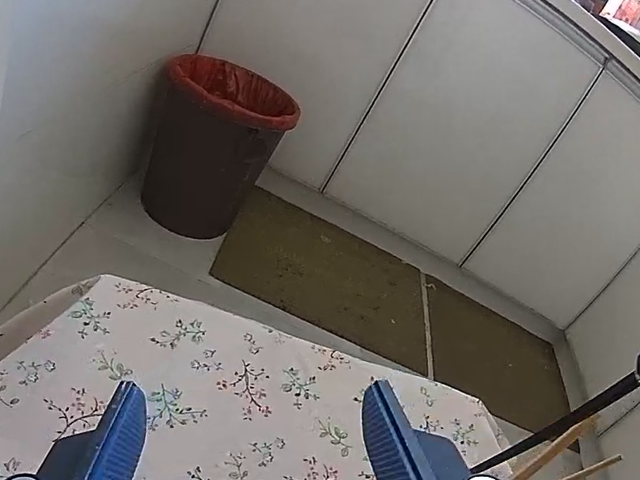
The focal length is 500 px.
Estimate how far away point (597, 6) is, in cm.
115.1
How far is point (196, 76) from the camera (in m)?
0.944
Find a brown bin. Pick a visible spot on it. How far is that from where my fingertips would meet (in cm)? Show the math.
Where the fingertips would meet: at (257, 400), depth ≈ 13.1 cm
Brown bin: at (220, 127), depth ≈ 82.3 cm
Forward = object depth - fingertip depth = 82.3 - 13.1 = 69.2 cm
Right of the fingertips ≈ -6.4 cm
Down from the fingertips ≈ -27.7 cm
Distance = √(forward² + right² + down²) = √(69.2² + (-6.4)² + (-27.7)²) = 74.8 cm
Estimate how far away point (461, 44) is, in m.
0.896
